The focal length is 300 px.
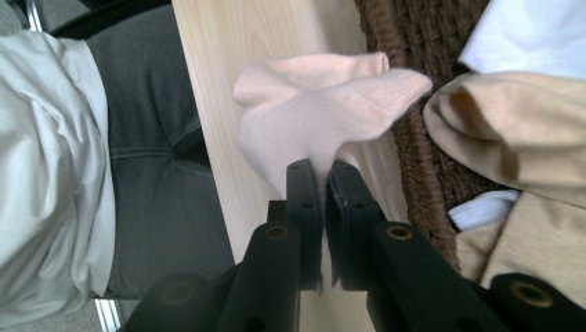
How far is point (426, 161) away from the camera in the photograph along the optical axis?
0.448 ft

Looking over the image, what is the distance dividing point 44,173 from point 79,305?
20.8cm

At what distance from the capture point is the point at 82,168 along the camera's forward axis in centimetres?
34.5

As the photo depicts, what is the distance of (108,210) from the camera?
370mm

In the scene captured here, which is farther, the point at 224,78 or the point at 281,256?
the point at 224,78

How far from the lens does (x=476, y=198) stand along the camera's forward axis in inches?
8.66

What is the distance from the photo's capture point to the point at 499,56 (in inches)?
8.32

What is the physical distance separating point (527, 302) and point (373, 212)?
35mm

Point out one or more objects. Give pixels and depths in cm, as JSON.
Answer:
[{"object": "white shirt", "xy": [47, 159], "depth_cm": 31.3}, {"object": "beige garment", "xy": [525, 132], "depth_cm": 17.8}, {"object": "pink sock", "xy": [311, 118], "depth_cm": 13.5}]

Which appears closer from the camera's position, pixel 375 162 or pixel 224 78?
pixel 375 162

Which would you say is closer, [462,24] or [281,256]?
[281,256]

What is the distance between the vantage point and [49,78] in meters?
0.35

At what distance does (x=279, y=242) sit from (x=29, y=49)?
1.516ft

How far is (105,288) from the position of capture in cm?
39.4

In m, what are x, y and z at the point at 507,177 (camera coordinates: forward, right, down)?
(0.208, 0.150, 0.008)

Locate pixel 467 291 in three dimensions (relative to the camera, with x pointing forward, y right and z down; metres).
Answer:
(0.053, 0.031, 0.022)

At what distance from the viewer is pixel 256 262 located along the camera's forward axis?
62mm

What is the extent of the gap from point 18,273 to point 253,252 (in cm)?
39.0
